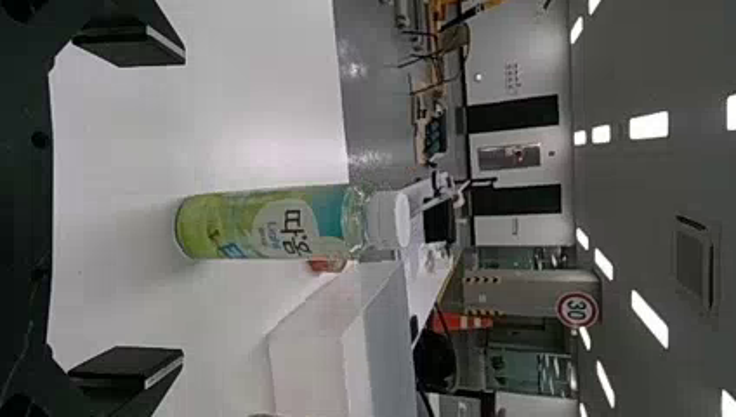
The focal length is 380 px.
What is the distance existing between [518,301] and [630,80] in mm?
4145

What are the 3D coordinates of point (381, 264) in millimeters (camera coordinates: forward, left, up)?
(602, -20, -93)

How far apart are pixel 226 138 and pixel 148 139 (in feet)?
0.286

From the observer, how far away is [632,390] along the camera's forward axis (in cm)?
531.2

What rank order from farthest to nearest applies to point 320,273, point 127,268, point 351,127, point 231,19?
point 351,127, point 320,273, point 231,19, point 127,268

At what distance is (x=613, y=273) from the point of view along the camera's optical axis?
589.6cm

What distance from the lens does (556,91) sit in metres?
6.965

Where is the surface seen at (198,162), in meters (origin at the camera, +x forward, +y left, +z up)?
(0.323, 0.146, 0.039)

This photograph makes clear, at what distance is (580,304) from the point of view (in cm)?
447.0

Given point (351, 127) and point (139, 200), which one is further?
point (351, 127)

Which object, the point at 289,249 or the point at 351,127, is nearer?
the point at 289,249

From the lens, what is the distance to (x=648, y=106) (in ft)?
14.320

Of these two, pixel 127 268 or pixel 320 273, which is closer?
pixel 127 268

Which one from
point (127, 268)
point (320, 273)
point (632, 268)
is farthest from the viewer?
point (632, 268)

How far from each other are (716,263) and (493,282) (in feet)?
13.717

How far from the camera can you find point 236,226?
0.895ft

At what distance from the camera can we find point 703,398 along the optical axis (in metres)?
3.601

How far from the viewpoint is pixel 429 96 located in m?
5.161

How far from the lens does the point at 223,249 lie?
285mm

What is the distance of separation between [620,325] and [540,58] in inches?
187.59

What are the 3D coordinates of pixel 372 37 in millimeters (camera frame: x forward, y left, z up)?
(3491, -36, 1583)

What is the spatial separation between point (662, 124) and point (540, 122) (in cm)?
345.0

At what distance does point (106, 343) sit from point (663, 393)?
19.330 ft
